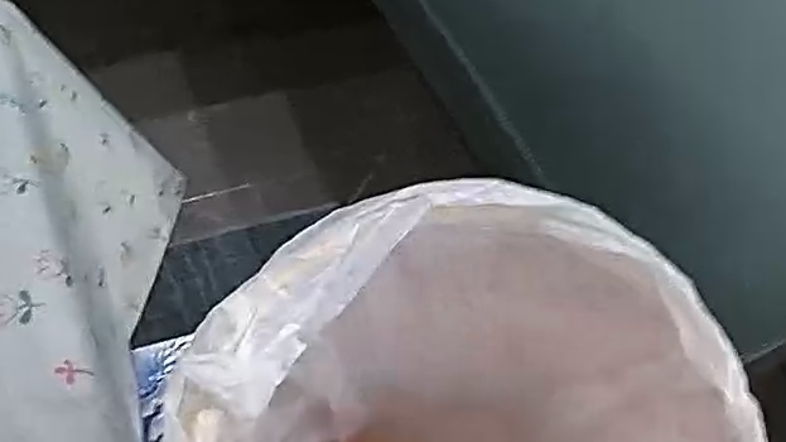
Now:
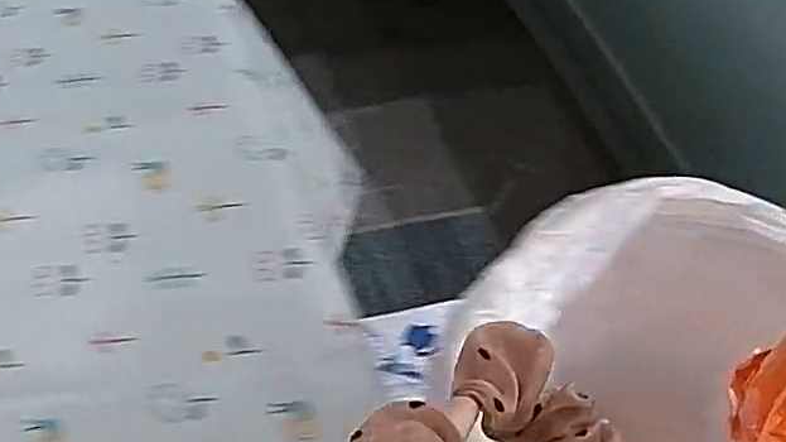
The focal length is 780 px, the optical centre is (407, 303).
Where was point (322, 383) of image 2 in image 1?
[49, 435]
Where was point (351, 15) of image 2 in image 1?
[208, 9]
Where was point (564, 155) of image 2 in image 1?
[422, 143]
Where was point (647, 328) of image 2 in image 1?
[453, 344]
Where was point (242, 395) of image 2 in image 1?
out of view
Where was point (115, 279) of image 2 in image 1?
out of view
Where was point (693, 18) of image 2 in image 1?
out of view
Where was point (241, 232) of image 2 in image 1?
out of view
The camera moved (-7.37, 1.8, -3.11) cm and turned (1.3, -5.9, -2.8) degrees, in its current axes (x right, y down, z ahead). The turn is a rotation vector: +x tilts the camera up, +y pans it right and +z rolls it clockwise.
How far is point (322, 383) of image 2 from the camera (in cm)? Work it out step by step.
Match in image 1: (49, 435)
Lens distortion: too large to triangulate
Depth by eye ≈ 30.5 cm
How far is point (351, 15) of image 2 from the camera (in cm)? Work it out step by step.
Match in image 1: (208, 9)
Lens distortion: too large to triangulate
Depth by eye ≈ 111.2 cm
